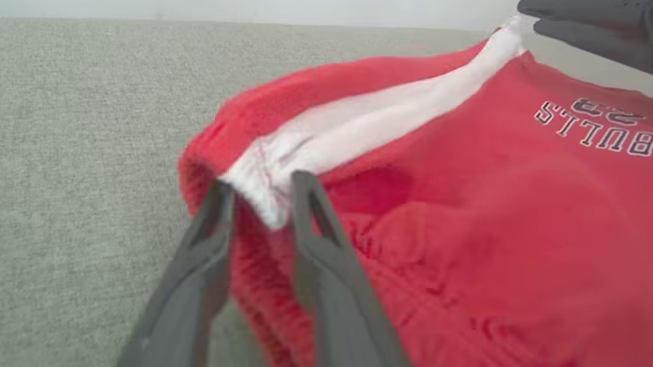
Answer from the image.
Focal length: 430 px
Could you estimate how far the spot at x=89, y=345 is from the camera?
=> Approximately 112 mm.
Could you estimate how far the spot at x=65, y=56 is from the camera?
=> Approximately 209 mm.
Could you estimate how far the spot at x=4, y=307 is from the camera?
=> Approximately 110 mm.
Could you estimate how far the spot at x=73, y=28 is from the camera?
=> Approximately 240 mm.
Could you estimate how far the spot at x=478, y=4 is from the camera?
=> Approximately 614 mm.
